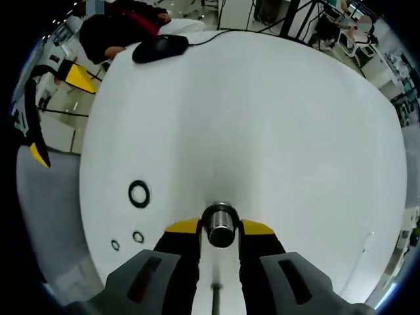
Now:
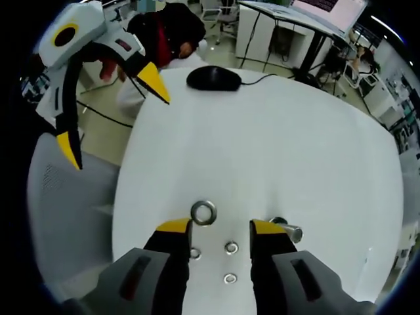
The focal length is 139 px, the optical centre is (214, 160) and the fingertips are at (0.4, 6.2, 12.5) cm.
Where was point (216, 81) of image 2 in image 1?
[163, 49]
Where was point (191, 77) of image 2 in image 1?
[136, 52]
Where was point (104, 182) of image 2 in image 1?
[71, 174]
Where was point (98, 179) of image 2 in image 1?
[66, 173]
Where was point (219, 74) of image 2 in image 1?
[167, 42]
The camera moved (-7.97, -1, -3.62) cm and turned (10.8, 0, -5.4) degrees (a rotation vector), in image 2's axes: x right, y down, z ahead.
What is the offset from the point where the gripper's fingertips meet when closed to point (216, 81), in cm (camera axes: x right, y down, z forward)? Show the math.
Match in image 1: (163, 49)
Lens distortion: too large to triangulate
Depth by eye: about 23.3 cm
Right of the camera: about 0.4 cm
Down from the camera: about -15.0 cm
From the fingertips = (right, down, depth) - fingertips = (0.4, -15.0, 23.3) - (0.4, 6.2, 12.5) = (0.0, -21.2, 10.8) cm
If I closed now, would that point be between the fingertips? no
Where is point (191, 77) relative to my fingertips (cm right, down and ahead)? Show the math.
Match in image 1: (136, 52)
Lens distortion: too large to triangulate
Depth by eye: about 23.7 cm
Right of the camera: about -4.5 cm
Down from the camera: about -16.3 cm
From the fingertips = (right, down, depth) - fingertips = (-4.5, -16.3, 23.7) - (0.4, 6.2, 12.5) = (-4.9, -22.5, 11.2) cm
If I closed now, would that point be between the fingertips? no
